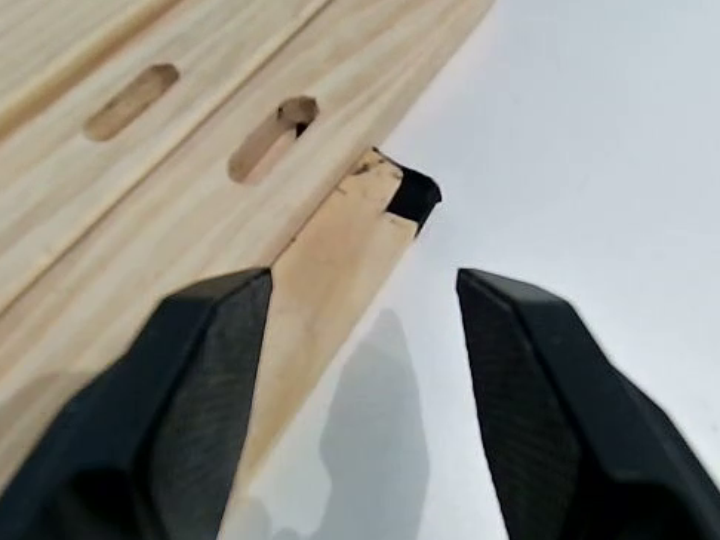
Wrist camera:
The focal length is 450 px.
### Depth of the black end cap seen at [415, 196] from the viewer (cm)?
12.8 centimeters.

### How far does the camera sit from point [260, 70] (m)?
0.130 meters.

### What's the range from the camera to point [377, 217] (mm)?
124 millimeters.

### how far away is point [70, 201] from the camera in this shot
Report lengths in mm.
108 millimeters.

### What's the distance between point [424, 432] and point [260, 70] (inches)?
4.3 inches.

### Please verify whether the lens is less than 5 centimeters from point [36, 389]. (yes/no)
No.

